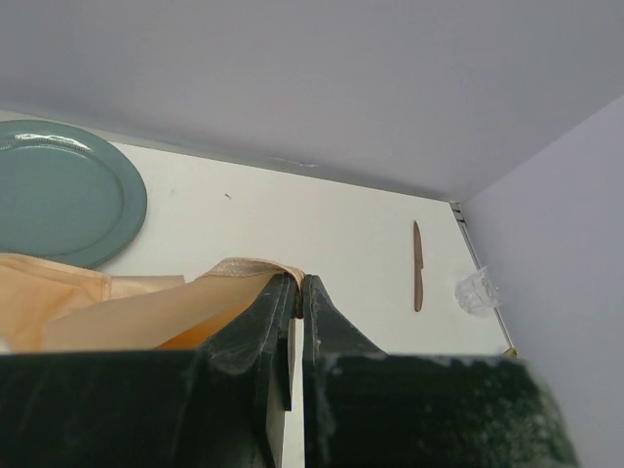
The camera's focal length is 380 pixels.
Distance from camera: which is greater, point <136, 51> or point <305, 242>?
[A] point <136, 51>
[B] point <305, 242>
[B] point <305, 242>
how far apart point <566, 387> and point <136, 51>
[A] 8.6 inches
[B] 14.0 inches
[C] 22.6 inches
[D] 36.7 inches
[D] 36.7 inches
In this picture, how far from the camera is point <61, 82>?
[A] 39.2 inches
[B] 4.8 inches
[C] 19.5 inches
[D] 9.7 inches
[C] 19.5 inches
